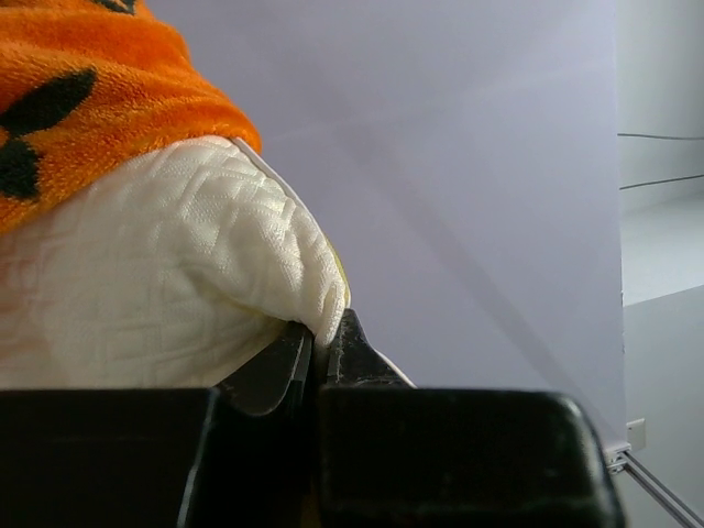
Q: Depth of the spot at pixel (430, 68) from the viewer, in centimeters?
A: Roughly 69.5 centimeters from the viewpoint.
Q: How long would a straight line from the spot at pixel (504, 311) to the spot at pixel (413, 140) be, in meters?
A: It's about 0.378 meters.
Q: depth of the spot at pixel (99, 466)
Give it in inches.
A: I'd say 1.2 inches.
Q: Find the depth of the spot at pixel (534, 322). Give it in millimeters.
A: I'd say 864 millimeters.
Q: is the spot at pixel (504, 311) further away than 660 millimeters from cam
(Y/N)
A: Y
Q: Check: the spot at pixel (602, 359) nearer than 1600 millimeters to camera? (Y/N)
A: Y
